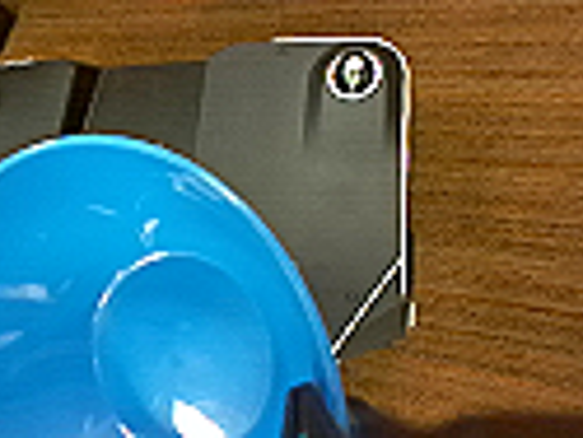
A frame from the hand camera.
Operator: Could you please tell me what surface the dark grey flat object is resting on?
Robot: The dark grey flat object is resting on a brown wood-grain surface.
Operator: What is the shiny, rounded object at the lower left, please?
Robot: A blue bowl
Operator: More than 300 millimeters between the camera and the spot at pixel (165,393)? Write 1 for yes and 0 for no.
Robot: 0
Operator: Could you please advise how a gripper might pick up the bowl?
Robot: Gently pinch its rim and keep it level.
